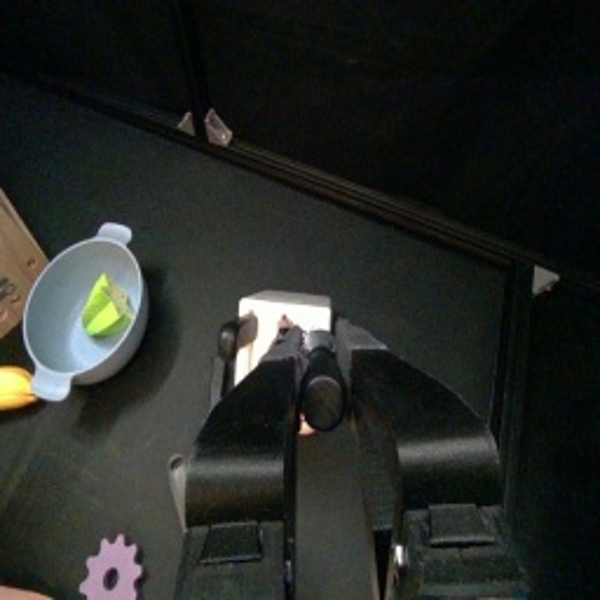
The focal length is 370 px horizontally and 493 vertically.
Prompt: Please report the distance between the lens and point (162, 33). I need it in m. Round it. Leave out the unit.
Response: 0.44

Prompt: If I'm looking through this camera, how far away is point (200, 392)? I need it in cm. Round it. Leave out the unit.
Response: 39

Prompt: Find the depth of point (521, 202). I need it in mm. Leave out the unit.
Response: 385

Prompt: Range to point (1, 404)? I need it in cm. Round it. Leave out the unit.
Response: 37

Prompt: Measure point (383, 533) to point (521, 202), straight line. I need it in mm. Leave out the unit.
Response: 374

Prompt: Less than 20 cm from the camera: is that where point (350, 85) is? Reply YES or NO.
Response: NO

